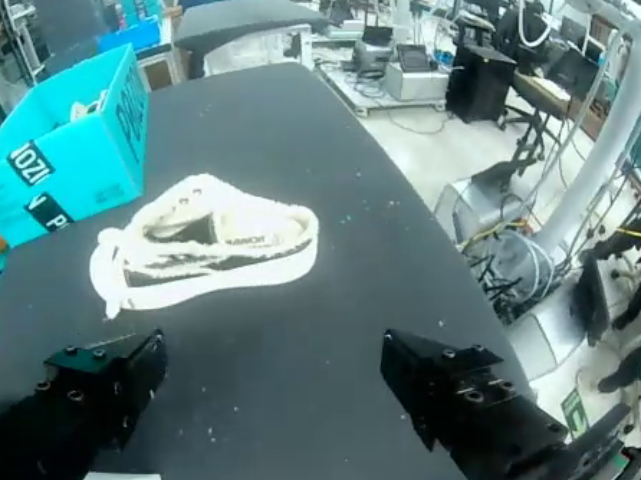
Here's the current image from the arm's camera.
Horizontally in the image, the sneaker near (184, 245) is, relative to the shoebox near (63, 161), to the right.
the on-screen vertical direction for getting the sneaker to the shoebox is up
